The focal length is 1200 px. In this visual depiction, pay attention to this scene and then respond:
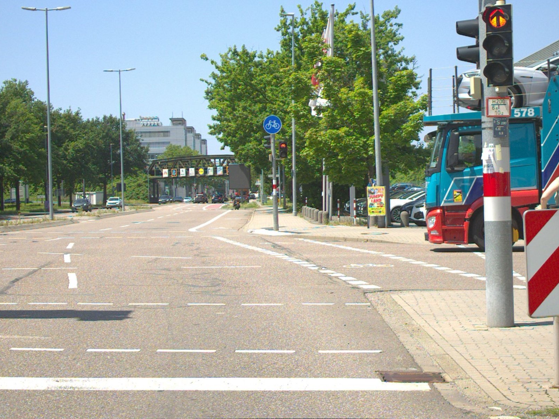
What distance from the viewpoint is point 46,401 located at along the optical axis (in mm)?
8417

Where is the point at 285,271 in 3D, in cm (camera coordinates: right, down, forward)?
(11, 104, 2001)

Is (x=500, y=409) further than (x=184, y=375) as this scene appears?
No

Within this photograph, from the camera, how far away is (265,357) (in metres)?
10.5

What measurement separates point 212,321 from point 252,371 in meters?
3.40

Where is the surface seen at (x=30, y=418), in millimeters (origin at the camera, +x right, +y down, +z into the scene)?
(-1621, 1356, 7820)

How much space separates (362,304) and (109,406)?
273 inches

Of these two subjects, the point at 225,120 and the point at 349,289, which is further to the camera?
the point at 225,120

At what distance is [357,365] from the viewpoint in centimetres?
997

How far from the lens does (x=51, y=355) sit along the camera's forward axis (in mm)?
10599

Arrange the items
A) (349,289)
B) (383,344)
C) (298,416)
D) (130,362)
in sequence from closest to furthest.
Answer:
(298,416) → (130,362) → (383,344) → (349,289)

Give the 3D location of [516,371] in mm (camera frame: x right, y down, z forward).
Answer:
(1898, 1287, 9560)

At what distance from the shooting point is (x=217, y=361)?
1025cm

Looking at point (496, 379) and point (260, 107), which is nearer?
point (496, 379)

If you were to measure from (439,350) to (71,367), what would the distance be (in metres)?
3.33

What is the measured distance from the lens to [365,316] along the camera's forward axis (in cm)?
1359

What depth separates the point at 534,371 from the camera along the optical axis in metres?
9.39

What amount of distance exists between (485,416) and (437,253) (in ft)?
55.4

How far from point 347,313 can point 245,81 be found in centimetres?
5833

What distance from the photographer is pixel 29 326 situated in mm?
12561

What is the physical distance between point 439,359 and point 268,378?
1932mm

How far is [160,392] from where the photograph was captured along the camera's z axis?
8856 mm

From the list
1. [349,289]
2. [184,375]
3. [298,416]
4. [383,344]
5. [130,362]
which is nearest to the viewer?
[298,416]
